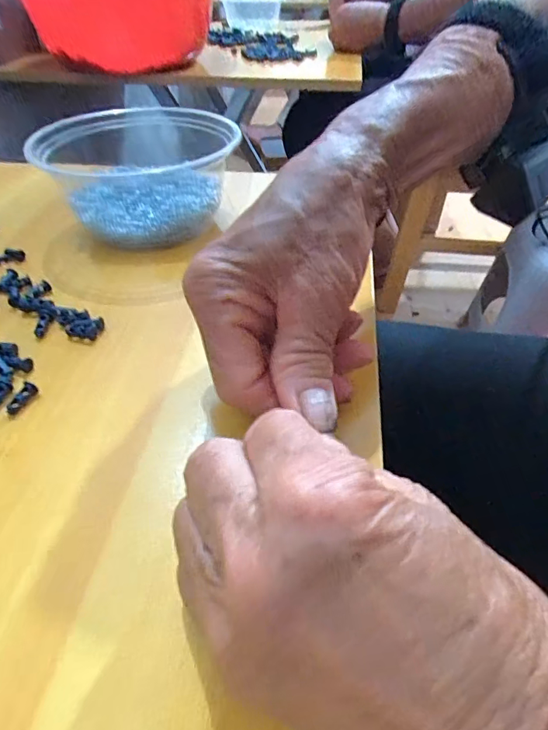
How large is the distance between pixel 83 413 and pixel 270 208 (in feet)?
0.41

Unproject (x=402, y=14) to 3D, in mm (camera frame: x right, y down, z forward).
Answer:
(207, -563, 727)

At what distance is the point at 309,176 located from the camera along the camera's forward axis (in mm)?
173

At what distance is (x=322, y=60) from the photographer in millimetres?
833

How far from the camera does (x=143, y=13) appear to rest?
66.2 centimetres

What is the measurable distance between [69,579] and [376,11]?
950mm

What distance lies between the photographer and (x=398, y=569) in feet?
0.32

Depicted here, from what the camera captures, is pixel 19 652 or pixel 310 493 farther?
pixel 19 652

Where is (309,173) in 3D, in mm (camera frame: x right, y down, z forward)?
(14, -74, 174)

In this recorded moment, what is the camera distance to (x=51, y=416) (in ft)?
0.68

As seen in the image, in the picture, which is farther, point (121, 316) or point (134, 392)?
point (121, 316)

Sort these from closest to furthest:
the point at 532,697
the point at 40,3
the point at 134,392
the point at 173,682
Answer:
the point at 532,697 → the point at 173,682 → the point at 134,392 → the point at 40,3

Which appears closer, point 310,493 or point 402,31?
point 310,493

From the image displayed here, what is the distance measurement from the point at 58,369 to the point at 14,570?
10.4 cm

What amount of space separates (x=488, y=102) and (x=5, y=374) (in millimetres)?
270

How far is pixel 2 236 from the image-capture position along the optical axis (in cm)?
33.6

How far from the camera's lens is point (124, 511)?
17.4cm

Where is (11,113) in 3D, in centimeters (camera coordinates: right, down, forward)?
(-43.4, -41.5, 74.8)

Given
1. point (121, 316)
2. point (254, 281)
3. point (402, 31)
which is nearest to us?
point (254, 281)

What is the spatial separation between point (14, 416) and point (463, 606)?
0.642 feet

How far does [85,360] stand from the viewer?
23.6 centimetres

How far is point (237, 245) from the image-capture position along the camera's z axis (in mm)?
172

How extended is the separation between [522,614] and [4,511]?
17.5 cm
